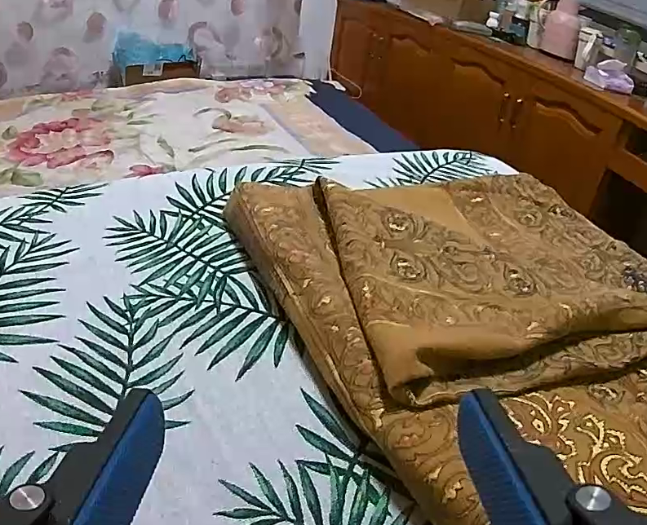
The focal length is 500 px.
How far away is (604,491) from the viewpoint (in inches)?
2.85

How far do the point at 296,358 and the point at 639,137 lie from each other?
4.336 feet

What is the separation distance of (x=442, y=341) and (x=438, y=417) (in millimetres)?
34

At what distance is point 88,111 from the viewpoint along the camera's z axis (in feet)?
3.564

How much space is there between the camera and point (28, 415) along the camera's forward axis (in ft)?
0.590

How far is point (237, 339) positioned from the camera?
24.0cm

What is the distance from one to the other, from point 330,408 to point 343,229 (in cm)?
10.7

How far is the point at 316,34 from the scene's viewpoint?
2.167m

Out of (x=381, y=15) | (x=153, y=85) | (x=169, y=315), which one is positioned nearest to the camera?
(x=169, y=315)

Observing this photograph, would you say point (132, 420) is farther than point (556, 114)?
No

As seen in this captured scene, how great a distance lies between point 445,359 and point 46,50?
77.85 inches

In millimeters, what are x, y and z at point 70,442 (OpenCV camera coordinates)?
(-100, 71, 175)

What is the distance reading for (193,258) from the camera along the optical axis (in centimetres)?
28.7

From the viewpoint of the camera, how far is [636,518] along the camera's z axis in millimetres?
65

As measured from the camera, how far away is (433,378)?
207 millimetres

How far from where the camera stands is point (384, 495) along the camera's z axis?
0.604 feet

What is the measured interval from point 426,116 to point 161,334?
5.683ft

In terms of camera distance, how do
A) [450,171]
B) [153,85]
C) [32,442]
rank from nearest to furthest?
[32,442] < [450,171] < [153,85]

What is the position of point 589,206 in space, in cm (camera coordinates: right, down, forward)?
(75.0, -16.0, 128.8)

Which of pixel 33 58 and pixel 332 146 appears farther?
pixel 33 58

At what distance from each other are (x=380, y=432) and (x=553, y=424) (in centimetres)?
7.7

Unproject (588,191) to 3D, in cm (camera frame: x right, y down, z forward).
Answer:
(74.7, -20.4, 128.3)
